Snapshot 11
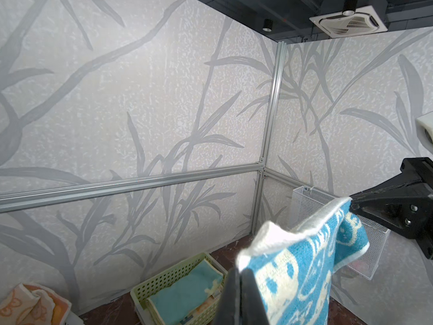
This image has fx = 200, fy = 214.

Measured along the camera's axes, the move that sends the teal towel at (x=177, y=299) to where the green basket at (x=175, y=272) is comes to 2.8 cm left, 5.2 cm up and 6.6 cm forward.
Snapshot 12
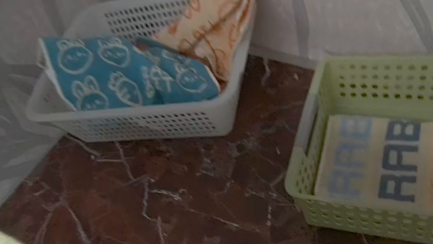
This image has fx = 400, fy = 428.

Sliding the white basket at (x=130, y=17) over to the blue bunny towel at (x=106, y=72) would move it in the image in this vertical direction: down.
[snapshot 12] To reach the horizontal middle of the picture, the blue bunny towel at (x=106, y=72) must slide right.
